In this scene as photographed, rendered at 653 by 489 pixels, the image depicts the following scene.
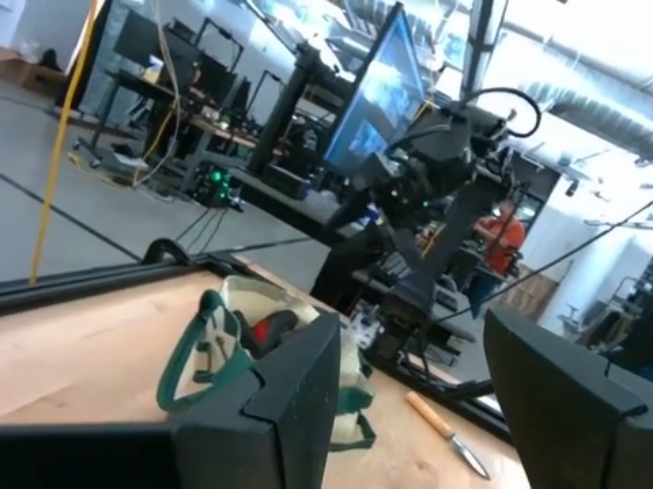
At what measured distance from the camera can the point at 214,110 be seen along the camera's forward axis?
4413mm

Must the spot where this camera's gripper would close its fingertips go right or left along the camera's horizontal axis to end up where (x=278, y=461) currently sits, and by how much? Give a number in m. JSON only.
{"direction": "left", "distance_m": 0.027}

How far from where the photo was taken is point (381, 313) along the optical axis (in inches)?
31.64

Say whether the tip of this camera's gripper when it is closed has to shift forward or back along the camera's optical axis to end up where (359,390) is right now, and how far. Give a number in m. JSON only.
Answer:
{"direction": "forward", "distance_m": 0.218}

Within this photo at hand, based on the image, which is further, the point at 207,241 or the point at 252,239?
the point at 252,239

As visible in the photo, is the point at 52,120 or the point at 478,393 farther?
the point at 52,120

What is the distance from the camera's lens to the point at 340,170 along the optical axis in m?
1.197

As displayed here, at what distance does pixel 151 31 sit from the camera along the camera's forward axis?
4.162 m

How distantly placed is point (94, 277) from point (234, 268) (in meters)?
0.303

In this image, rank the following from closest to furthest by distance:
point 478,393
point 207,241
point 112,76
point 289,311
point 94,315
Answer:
point 289,311
point 94,315
point 478,393
point 207,241
point 112,76

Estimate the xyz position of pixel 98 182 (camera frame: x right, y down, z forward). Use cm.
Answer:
(-194.9, -53.2, 397.9)

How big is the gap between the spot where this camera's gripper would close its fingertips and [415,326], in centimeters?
69.8

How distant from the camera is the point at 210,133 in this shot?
451.6 cm

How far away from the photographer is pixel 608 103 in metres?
3.969

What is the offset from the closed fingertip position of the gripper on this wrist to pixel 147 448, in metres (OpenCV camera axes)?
(-0.035, -0.004, -0.071)

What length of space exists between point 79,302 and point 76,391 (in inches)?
6.52

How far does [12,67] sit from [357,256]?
19.975 feet

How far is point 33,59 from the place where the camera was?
18.168 ft

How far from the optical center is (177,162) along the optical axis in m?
4.588

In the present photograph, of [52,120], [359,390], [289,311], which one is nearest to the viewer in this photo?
[359,390]

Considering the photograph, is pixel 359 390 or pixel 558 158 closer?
pixel 359 390

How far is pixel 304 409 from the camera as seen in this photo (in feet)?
0.235

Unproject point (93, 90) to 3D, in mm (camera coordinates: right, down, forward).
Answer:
(-2158, -1436, 4306)

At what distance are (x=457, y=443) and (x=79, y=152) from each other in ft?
14.822

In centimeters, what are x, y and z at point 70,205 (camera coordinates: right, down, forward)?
(-174.4, -26.4, 317.4)

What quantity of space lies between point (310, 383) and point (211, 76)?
484.7 cm

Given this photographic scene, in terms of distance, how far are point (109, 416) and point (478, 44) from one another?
379.9cm
